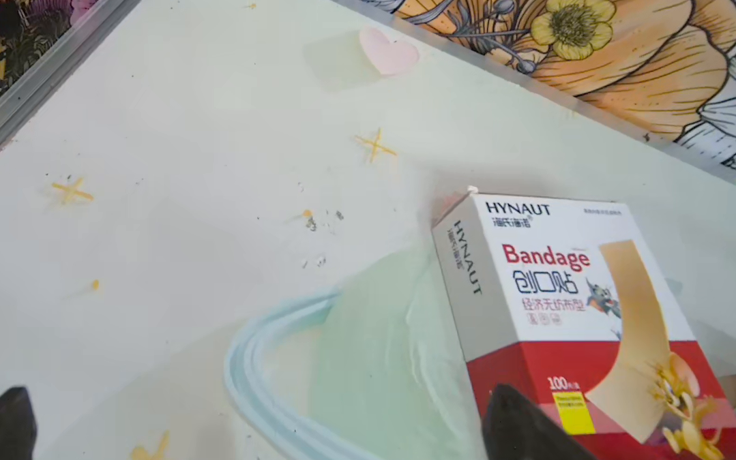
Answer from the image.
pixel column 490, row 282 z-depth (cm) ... 26.2
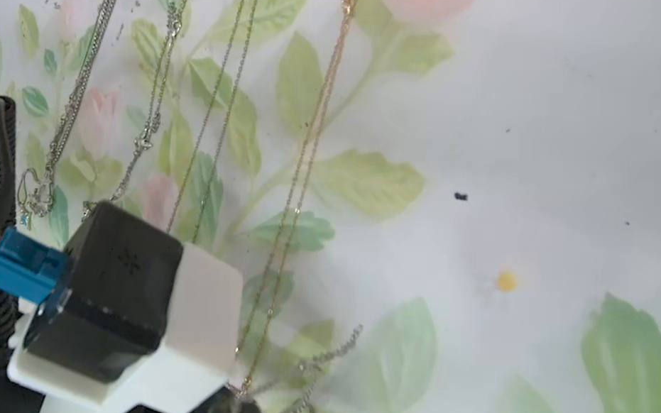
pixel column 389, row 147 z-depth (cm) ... 23.0
